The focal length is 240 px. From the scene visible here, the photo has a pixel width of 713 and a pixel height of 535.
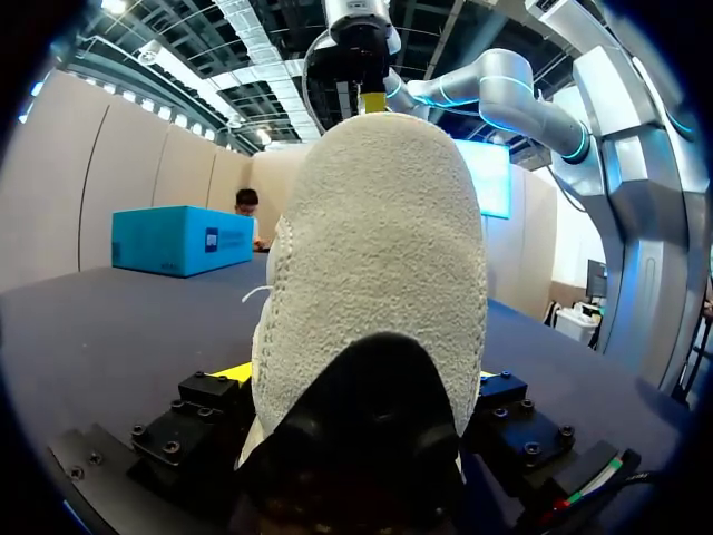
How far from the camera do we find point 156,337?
15.0 centimetres

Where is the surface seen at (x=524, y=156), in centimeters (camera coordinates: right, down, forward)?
(319.4, -218.9, 316.3)

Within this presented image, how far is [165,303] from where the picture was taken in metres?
0.230

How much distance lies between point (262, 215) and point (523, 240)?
9.664ft

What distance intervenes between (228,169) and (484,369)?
9.564 feet

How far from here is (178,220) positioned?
0.354 m

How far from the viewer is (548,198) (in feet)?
6.915

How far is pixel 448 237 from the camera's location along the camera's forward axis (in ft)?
0.190

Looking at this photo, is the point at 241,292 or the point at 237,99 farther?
the point at 237,99

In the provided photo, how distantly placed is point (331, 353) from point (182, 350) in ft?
0.549

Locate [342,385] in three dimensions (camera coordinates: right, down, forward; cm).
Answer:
(-0.3, 2.5, 4.9)

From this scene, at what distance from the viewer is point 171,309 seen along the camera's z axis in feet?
0.719

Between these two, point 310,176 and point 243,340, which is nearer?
point 310,176

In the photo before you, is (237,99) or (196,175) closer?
(196,175)

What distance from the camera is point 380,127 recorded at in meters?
0.061

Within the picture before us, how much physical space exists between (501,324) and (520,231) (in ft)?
8.049

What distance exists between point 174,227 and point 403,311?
1.582 ft

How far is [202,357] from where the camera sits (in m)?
0.145

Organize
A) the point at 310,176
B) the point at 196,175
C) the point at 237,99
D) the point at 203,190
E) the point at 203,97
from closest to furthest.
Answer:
the point at 310,176 → the point at 196,175 → the point at 203,190 → the point at 203,97 → the point at 237,99

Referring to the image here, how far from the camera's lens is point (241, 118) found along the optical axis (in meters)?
4.067

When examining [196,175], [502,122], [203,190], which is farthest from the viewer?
[203,190]

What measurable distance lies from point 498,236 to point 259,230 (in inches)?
100.52

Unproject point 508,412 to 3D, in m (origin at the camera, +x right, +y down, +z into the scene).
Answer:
(0.049, 0.044, 0.053)
